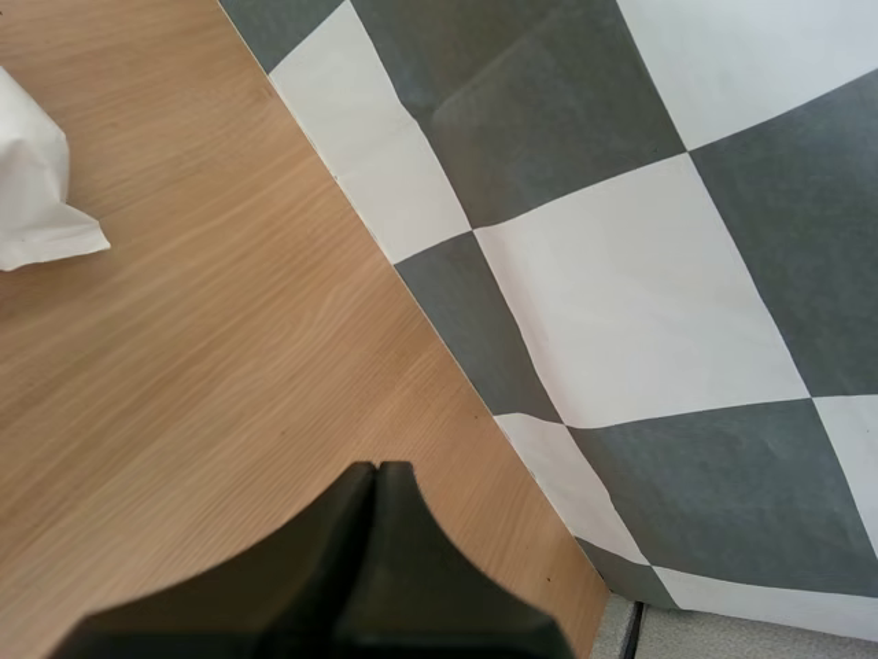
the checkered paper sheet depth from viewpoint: 0.26 meters
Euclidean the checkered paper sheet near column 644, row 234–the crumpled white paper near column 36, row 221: 0.27 meters
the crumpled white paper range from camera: 0.22 meters
